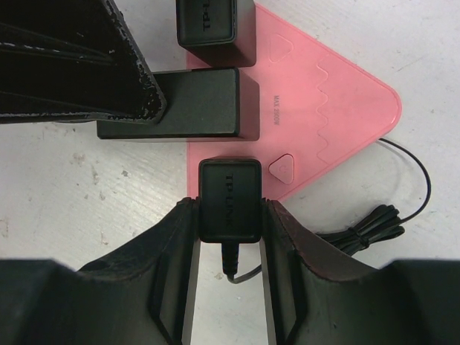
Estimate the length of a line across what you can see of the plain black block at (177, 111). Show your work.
Real span ≈ 2.9 cm
Edge pixels: (177, 72), (177, 140)
Span in pixels = 140 - 72 = 68 px
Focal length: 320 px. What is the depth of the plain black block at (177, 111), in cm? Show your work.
Distance = focal length * real span / span in pixels = 320 * 2.9 / 68 = 13.6 cm
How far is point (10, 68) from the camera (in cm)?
9.4
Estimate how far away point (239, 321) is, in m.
0.221
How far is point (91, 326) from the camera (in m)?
0.047
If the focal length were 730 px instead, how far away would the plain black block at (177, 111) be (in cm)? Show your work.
Distance = focal length * real span / span in pixels = 730 * 2.9 / 68 = 31.1 cm
